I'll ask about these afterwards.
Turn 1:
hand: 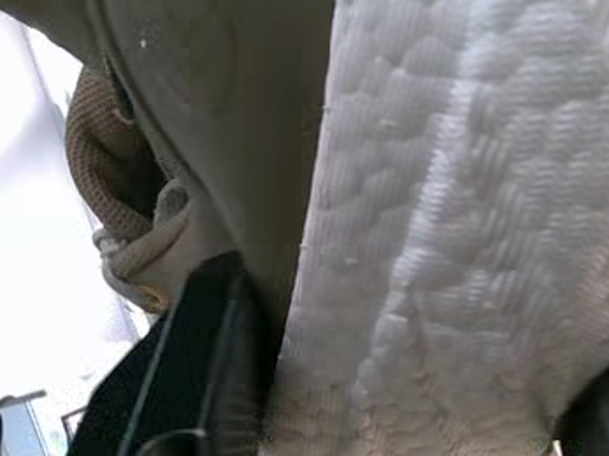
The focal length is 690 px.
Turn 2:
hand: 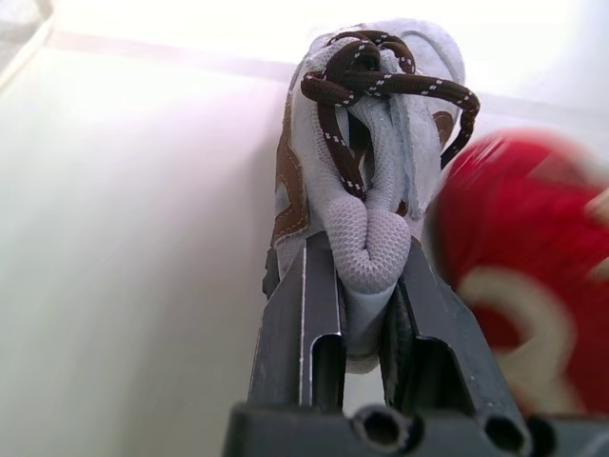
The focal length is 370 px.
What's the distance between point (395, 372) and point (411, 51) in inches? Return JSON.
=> {"value_in": 3.6}
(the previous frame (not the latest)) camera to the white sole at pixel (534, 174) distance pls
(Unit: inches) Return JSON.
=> {"value_in": 2.3}
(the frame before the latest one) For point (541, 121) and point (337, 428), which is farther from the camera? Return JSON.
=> {"value": "point (337, 428)"}
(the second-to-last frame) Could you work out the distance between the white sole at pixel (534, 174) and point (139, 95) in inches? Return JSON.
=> {"value_in": 2.1}
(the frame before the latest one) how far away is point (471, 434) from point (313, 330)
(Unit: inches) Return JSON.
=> {"value_in": 0.9}
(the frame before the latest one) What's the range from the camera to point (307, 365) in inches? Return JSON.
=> {"value_in": 3.1}
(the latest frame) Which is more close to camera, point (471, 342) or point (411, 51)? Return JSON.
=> {"value": "point (471, 342)"}
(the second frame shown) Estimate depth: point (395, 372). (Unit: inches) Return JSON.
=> {"value_in": 2.6}
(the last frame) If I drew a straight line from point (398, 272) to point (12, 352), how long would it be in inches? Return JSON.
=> {"value_in": 5.6}
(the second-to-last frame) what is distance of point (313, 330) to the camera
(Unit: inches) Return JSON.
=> {"value_in": 2.9}
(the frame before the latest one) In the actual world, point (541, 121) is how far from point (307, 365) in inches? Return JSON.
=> {"value_in": 1.5}
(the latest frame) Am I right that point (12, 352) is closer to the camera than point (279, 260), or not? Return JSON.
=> {"value": false}
